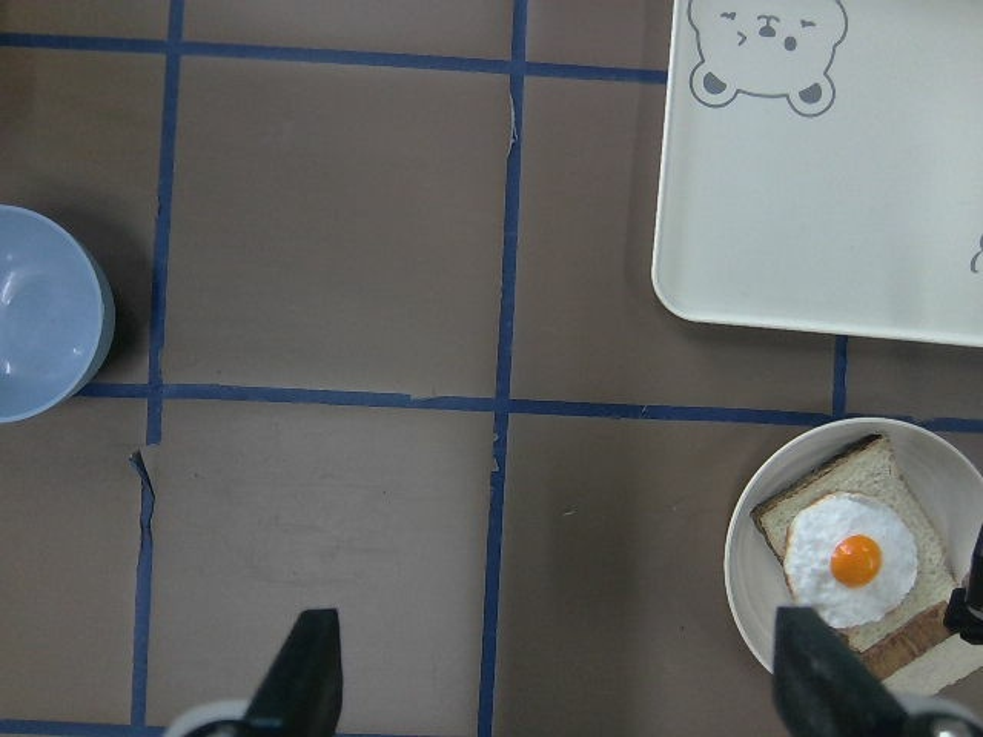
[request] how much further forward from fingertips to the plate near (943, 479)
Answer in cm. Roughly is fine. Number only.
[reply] 33
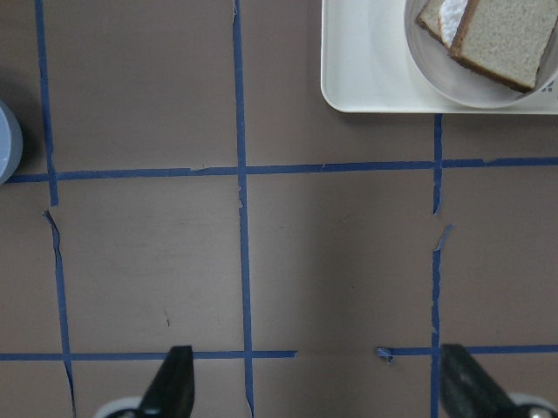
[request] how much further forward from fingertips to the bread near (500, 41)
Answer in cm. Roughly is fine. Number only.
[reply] 30
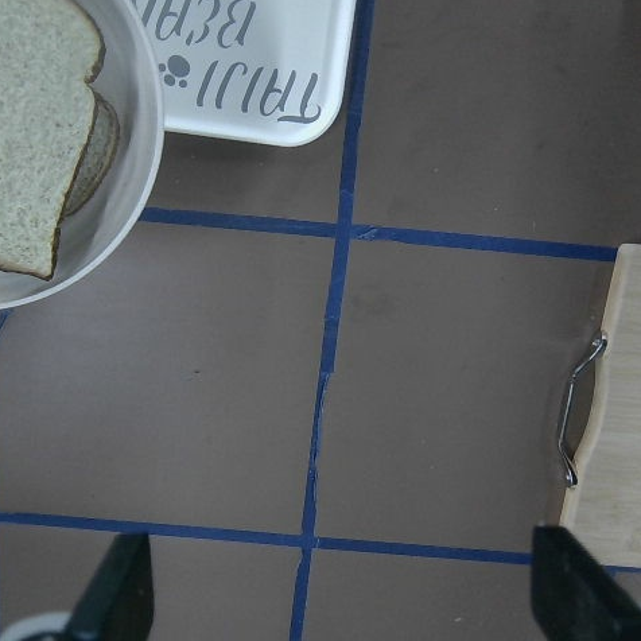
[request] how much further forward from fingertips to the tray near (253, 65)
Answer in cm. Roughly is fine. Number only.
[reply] 26
